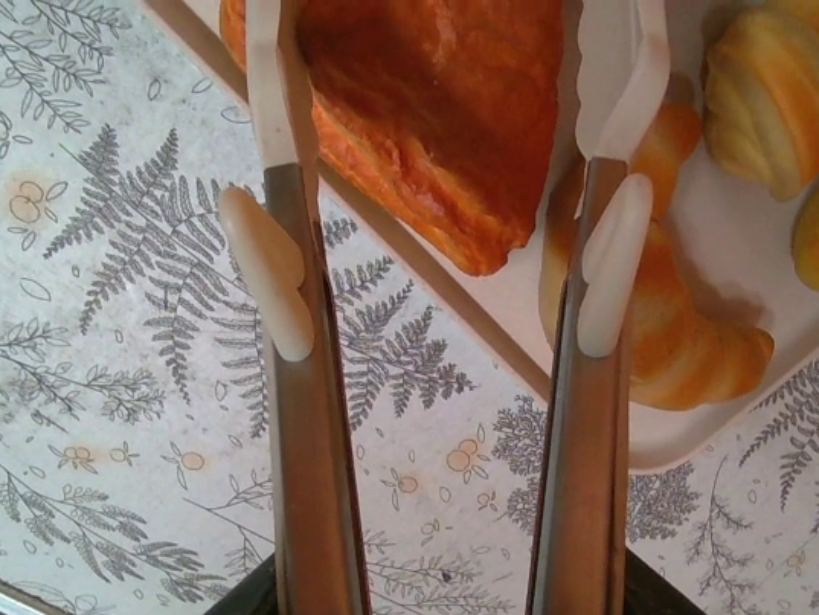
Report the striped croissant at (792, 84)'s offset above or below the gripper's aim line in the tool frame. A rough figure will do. It's 7 cm up in the gripper's frame.
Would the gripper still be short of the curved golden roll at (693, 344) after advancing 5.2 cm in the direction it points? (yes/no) Yes
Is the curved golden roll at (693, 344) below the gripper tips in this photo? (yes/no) No.
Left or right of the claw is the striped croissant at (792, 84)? Looks like right.
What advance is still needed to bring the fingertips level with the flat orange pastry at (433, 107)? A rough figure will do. Estimated 9 cm.
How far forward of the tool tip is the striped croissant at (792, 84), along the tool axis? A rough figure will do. 12 cm more.
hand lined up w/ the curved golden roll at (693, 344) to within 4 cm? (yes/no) No
